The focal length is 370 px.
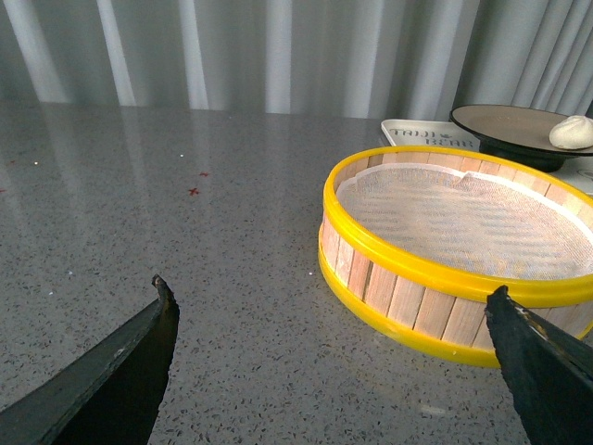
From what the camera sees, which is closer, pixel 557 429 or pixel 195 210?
pixel 557 429

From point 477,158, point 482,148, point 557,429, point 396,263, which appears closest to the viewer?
point 557,429

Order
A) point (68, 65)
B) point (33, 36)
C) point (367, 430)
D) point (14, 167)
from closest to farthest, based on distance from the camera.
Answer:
point (367, 430) < point (14, 167) < point (33, 36) < point (68, 65)

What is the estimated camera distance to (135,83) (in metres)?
0.681

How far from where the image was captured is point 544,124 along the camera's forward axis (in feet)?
1.789

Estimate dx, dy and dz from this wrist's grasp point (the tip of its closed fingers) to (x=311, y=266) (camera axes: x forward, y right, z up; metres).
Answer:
(0.209, 0.005, -0.011)

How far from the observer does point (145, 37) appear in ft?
2.141

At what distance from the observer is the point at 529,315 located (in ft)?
0.285

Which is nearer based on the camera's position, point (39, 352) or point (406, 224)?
point (39, 352)

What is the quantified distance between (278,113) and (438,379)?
1.988ft

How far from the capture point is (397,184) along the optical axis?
1.230 ft

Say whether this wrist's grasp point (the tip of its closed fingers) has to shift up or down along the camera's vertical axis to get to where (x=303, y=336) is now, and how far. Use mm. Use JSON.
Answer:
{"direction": "down", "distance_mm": 51}

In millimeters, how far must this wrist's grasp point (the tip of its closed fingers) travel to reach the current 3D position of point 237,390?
137

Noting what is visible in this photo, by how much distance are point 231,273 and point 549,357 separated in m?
0.245

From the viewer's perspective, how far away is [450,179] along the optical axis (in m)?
0.381

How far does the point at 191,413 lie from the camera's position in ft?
0.648

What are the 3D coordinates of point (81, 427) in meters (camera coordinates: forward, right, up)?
(0.062, -0.036, -0.034)

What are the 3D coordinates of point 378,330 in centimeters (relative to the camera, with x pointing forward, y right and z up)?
(25.0, 5.6, -6.9)

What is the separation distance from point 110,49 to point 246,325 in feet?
2.039

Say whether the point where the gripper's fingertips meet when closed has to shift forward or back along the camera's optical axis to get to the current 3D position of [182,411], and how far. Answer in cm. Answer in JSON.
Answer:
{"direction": "forward", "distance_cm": 9.7}

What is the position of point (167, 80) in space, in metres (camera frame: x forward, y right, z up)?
(0.701, -0.245, 0.282)

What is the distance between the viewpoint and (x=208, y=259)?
1.030ft

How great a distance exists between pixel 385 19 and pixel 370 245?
0.527 metres

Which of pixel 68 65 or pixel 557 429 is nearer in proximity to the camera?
pixel 557 429

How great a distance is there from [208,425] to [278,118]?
59.7cm

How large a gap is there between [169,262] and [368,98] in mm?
518

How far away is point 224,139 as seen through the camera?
1.913 feet
